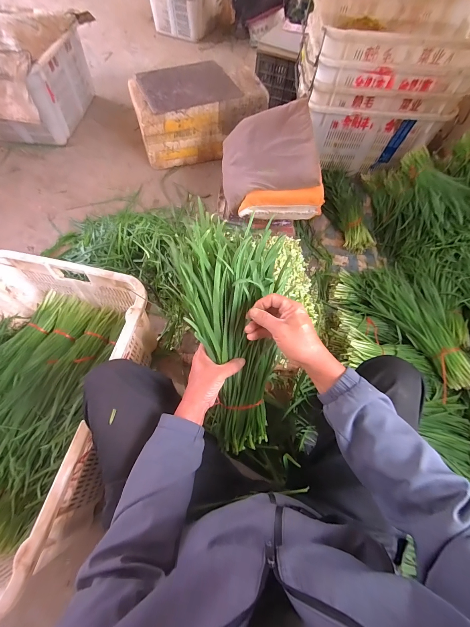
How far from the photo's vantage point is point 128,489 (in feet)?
1.37

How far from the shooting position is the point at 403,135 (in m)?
1.19

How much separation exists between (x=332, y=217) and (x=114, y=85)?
206.4cm

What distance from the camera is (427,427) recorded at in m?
0.81

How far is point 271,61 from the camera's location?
1547mm

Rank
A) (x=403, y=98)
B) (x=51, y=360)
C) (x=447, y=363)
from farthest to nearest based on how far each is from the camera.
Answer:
(x=403, y=98), (x=447, y=363), (x=51, y=360)

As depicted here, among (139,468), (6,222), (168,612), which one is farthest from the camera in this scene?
(6,222)

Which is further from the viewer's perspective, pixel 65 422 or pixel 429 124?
pixel 429 124

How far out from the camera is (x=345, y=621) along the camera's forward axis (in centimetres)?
17.4

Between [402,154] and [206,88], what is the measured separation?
3.206ft

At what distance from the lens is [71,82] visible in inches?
60.47

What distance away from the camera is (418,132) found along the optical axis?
1.17m

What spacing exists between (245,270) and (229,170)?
81.1 centimetres

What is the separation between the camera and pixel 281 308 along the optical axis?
16.73 inches

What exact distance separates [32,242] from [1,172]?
1.997 feet

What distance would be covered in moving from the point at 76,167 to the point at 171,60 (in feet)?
4.36

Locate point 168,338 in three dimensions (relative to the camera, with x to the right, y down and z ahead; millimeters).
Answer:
(-256, 99, 1024)

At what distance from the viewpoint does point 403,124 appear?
115.2cm

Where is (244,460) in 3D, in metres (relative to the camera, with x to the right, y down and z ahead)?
(0.027, 0.411, 0.741)

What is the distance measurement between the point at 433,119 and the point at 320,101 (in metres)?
0.48

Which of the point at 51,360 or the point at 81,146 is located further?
the point at 81,146

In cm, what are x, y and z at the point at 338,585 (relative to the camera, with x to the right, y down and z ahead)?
(8.9, 23.4, 22.7)

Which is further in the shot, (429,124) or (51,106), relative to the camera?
(51,106)
